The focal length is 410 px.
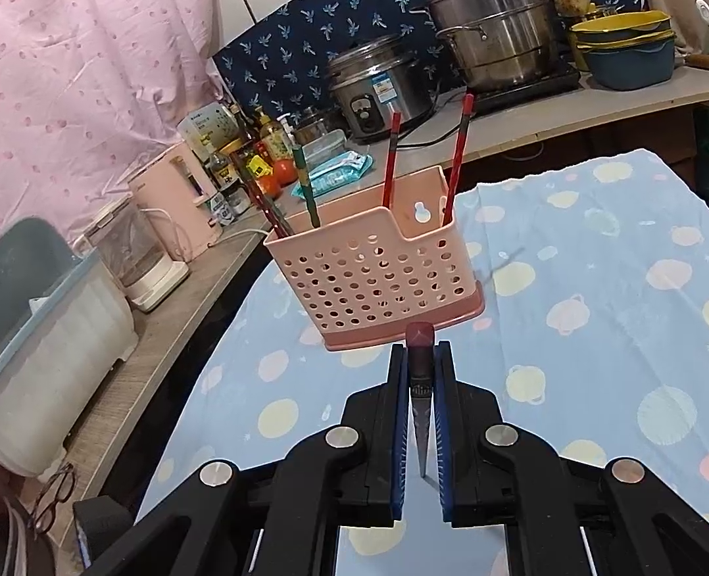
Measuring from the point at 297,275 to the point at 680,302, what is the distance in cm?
37.3

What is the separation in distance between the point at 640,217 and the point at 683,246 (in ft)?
0.263

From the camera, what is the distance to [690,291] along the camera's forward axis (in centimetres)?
27.5

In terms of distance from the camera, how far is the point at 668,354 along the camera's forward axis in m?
0.248

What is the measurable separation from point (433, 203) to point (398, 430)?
1.142 feet

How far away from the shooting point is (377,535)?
266 mm

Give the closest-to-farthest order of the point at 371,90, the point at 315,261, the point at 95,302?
the point at 315,261 → the point at 95,302 → the point at 371,90

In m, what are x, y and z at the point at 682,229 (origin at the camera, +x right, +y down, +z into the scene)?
(0.351, -0.058, 0.333)

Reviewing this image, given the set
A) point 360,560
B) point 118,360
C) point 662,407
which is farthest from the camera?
point 118,360

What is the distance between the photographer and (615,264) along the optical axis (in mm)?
352

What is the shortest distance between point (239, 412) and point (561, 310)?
37.0 centimetres

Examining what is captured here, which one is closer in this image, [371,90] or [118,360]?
[118,360]

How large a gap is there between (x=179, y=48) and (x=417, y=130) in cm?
86.9

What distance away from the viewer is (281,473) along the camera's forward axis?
70 mm

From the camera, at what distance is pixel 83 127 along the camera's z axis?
82.0 cm

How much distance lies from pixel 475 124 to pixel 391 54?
328mm

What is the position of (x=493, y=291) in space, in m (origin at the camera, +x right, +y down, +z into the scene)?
(0.148, 0.005, 0.418)

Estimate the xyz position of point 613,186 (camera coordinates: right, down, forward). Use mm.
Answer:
(344, -134, 455)

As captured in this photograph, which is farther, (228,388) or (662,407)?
(228,388)

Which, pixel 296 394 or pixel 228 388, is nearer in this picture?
pixel 296 394

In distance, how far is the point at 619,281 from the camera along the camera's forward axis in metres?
0.333

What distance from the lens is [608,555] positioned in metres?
0.048

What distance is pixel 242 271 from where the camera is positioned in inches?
30.50
